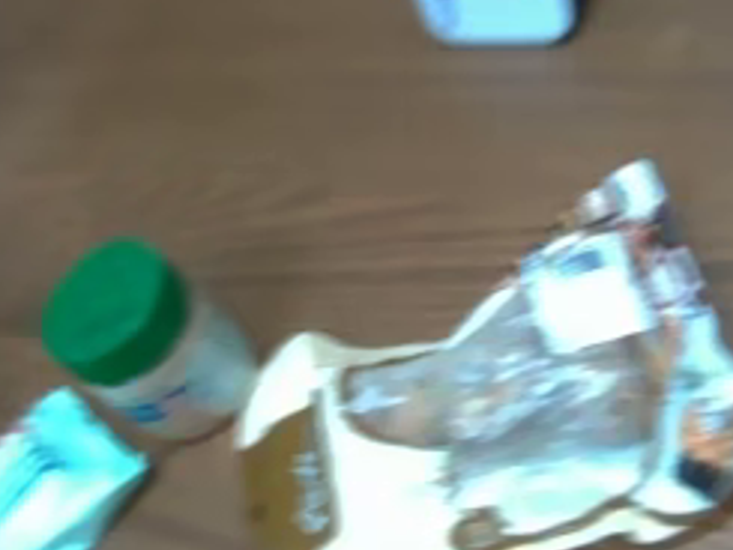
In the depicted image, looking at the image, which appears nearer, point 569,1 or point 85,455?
point 85,455

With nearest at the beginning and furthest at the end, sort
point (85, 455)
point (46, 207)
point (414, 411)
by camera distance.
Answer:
1. point (414, 411)
2. point (85, 455)
3. point (46, 207)

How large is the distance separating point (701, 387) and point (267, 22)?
0.42m

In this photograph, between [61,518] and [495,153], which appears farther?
[495,153]

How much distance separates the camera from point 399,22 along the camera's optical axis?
23.67 inches

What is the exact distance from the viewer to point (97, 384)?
16.96 inches

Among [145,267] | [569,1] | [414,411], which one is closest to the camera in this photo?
[414,411]

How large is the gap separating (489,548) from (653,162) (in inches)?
7.91

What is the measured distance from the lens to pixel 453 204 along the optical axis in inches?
19.38

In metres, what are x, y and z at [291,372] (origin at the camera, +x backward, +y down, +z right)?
(-0.446, 0.045, -0.033)

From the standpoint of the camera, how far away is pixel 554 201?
1.523 feet

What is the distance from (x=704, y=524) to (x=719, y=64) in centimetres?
23.5

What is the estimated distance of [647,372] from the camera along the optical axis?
14.23 inches

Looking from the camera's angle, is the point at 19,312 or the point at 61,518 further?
the point at 19,312

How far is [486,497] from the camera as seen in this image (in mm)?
368

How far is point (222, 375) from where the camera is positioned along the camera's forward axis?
0.46m

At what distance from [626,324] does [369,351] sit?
0.426 ft

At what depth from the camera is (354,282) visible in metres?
0.49

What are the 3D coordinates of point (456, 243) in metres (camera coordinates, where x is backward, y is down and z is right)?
(-0.477, -0.015, 0.045)

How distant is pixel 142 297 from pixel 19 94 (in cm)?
40.5

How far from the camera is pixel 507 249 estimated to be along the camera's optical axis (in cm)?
45.9

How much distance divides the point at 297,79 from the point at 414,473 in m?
0.32

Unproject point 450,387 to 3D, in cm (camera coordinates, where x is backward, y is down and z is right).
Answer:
(-38.7, 4.5, 3.4)
